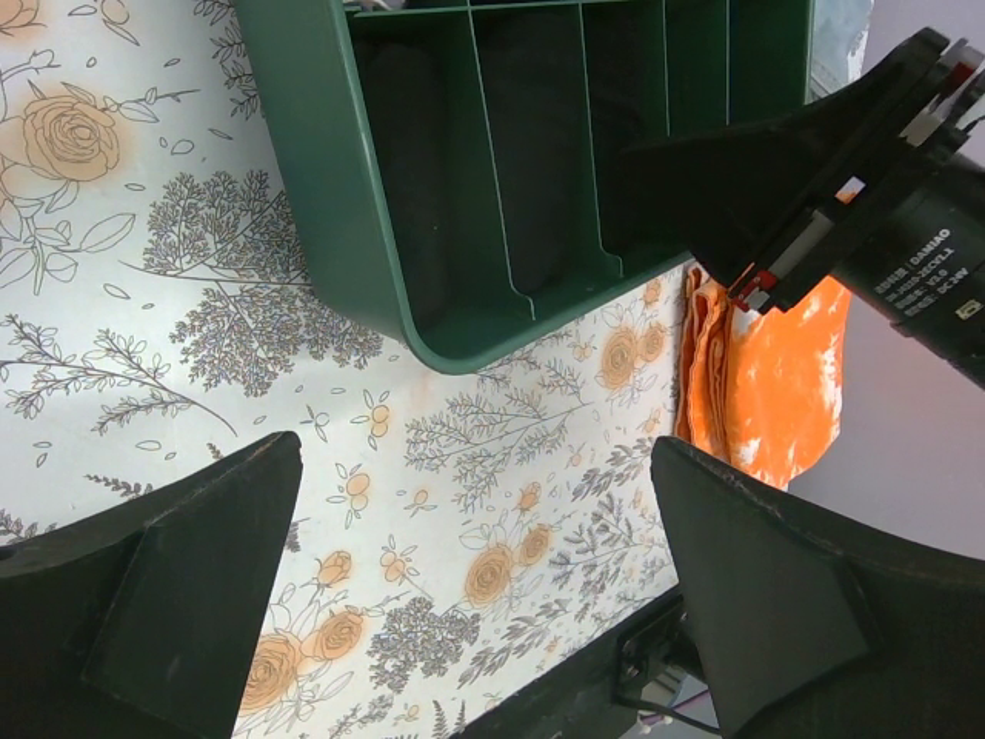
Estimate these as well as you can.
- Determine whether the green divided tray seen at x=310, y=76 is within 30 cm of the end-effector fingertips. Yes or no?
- Yes
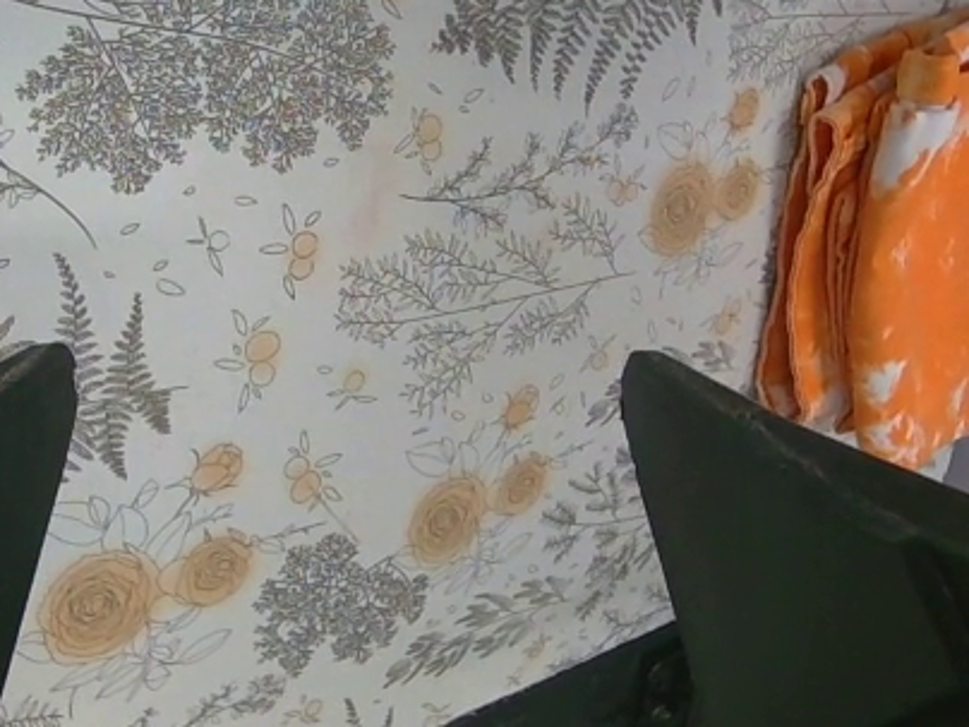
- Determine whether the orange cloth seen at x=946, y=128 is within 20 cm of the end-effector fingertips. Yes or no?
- No
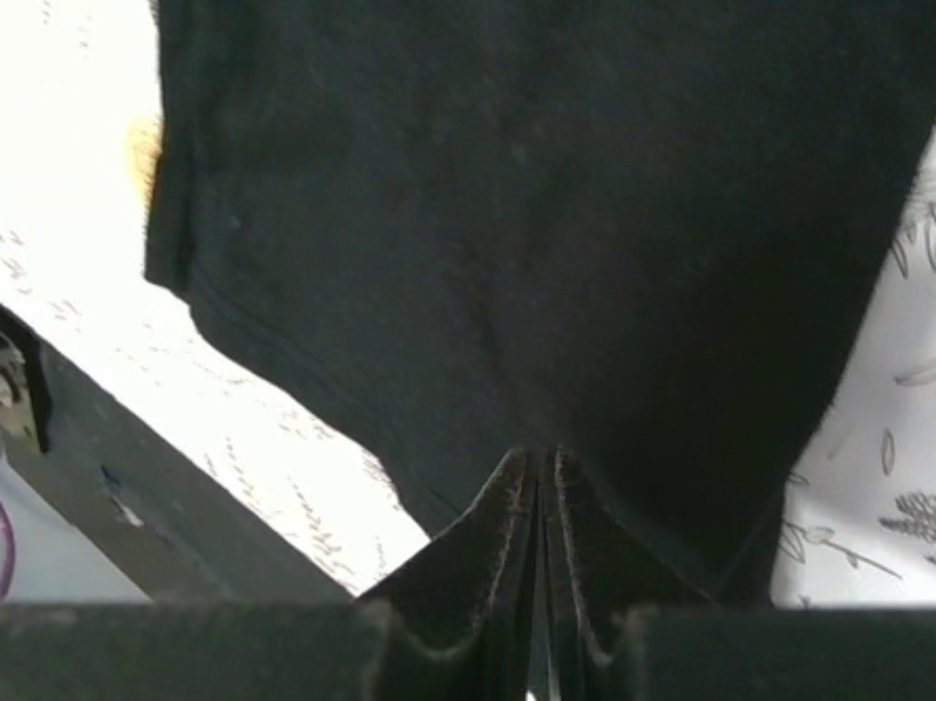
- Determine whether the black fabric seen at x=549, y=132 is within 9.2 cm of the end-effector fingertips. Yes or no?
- Yes
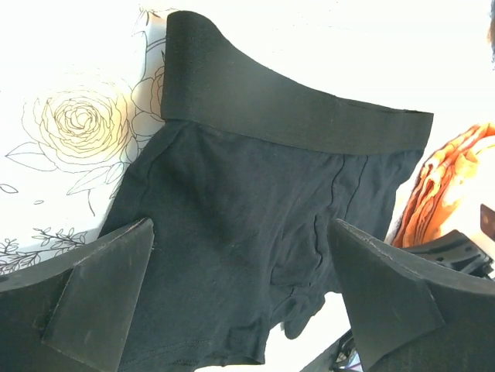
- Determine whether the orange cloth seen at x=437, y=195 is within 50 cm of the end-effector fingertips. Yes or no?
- Yes
